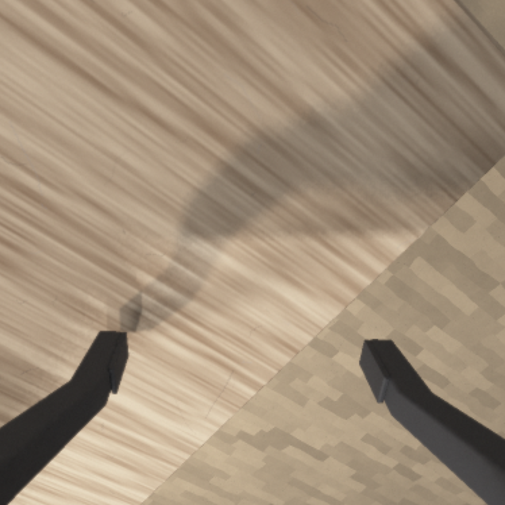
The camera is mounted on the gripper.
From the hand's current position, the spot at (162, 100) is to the left.
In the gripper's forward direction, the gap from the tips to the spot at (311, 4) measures 1 cm.
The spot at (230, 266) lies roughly 3 cm from the fingertips.
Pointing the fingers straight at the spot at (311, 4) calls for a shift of 1 cm right and 10 cm up.
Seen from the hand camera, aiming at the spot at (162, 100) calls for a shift up.
